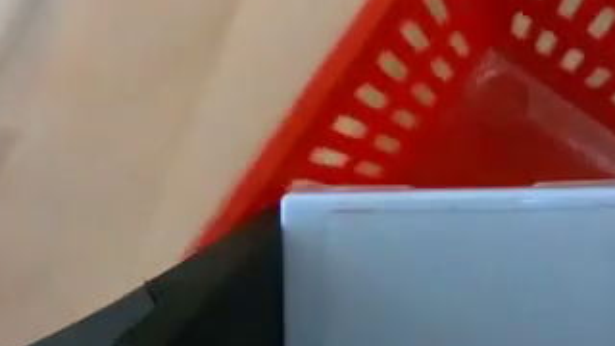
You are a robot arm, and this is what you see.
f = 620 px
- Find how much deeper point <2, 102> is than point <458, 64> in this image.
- 4.1 centimetres farther.
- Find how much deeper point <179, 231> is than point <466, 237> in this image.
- 7.8 centimetres farther.
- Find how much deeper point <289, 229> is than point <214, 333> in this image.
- 2.2 centimetres farther.
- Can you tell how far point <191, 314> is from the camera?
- It's 7.1 centimetres away.
